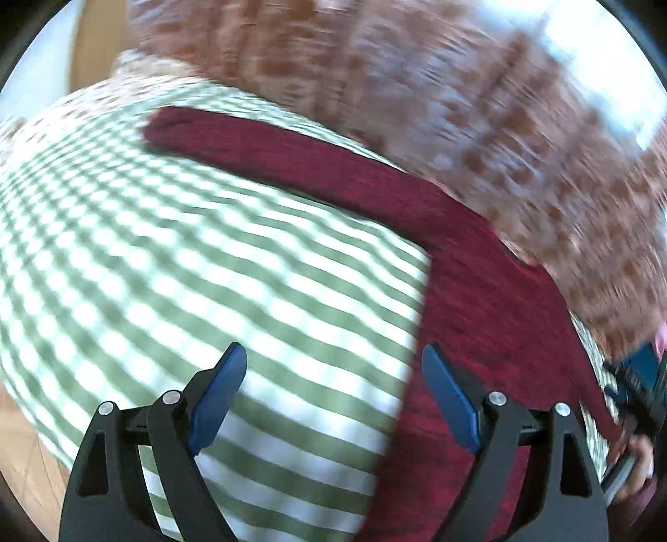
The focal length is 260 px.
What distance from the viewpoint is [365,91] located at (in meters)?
0.361

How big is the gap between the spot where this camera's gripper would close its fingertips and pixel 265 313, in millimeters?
85

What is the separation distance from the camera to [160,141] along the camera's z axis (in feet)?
0.812

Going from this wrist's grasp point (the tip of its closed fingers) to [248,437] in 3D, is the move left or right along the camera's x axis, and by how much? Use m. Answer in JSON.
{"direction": "left", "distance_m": 0.054}

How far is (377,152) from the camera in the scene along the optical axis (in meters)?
0.479

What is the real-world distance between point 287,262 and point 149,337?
0.448 ft

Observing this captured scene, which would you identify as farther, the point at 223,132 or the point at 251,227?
the point at 223,132

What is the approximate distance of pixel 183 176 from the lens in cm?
25.0

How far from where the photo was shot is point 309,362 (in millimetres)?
185

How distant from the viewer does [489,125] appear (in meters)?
0.325

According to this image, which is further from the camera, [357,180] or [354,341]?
[357,180]

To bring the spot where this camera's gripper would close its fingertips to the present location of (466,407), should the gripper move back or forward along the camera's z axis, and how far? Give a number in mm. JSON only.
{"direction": "back", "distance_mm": 64}

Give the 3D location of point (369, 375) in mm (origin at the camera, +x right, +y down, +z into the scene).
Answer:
(30, 79, 196)

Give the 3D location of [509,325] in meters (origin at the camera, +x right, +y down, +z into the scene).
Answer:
(0.211, 0.057, 0.249)

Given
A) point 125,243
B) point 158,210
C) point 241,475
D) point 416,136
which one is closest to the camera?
point 241,475

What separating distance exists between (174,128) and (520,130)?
56.6 centimetres

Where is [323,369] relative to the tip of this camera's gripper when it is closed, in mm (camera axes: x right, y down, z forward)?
(-7, 35, 56)

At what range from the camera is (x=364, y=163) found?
355 millimetres

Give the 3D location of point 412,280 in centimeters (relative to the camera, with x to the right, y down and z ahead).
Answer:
(9.0, 0.3, 27.9)

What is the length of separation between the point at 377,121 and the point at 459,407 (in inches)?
19.13

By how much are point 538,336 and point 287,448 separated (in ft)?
1.146

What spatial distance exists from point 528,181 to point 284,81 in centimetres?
52.3

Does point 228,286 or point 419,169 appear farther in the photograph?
point 419,169

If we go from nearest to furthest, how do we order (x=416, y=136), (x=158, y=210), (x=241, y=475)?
(x=241, y=475), (x=158, y=210), (x=416, y=136)

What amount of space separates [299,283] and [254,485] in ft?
0.549

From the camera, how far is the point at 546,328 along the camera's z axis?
0.288 meters

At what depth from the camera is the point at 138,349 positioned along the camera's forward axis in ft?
0.457
